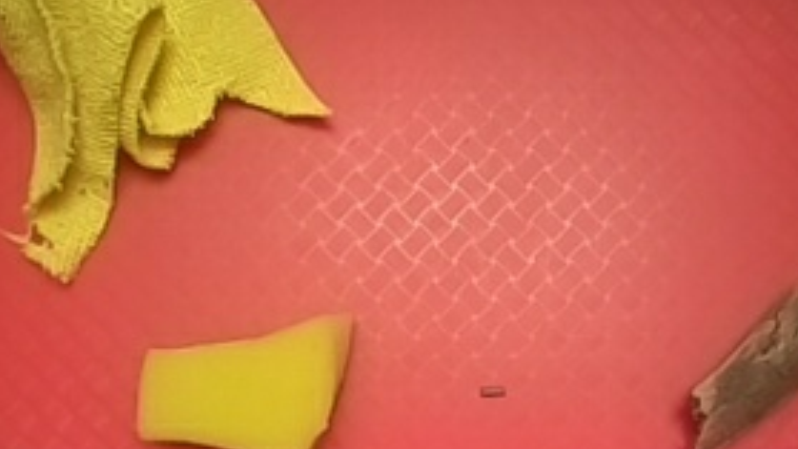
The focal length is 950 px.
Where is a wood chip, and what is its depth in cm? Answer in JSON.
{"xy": [773, 364], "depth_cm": 27.3}
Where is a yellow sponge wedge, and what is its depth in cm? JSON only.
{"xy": [250, 393], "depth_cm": 27.2}
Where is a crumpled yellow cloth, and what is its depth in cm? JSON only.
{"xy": [118, 55], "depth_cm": 27.2}
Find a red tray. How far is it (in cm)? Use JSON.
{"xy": [659, 12], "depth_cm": 29.2}
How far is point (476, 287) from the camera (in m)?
0.285
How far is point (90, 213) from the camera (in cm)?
28.4
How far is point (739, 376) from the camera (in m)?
0.274
